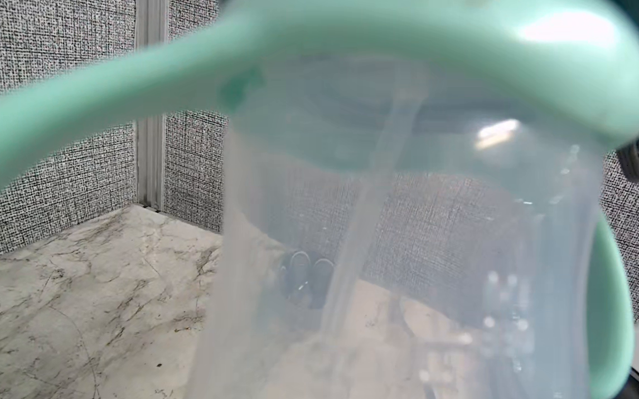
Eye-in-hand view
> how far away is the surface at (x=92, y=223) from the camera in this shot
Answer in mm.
About 631 millimeters from the camera.
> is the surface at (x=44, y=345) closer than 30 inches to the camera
yes
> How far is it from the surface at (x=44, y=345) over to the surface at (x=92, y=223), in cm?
Straight line: 25.7 centimeters.
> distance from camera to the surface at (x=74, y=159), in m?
Looks like 0.633 meters.
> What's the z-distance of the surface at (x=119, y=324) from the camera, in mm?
The camera is 450 millimeters from the surface at (x=119, y=324).
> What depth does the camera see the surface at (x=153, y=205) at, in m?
That's 0.780 meters.
